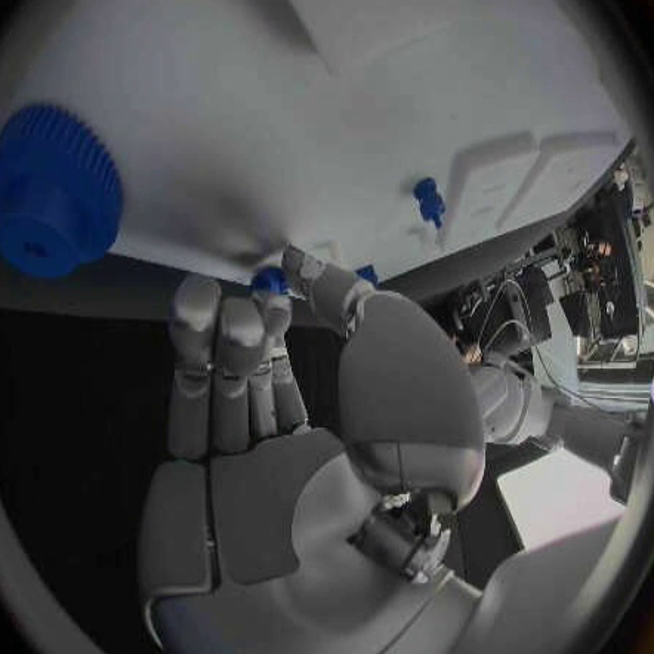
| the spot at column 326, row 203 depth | 0.091 meters |
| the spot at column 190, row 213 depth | 0.067 meters |
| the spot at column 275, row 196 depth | 0.077 meters |
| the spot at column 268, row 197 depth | 0.077 meters |
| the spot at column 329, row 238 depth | 0.124 meters |
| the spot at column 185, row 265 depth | 0.101 meters |
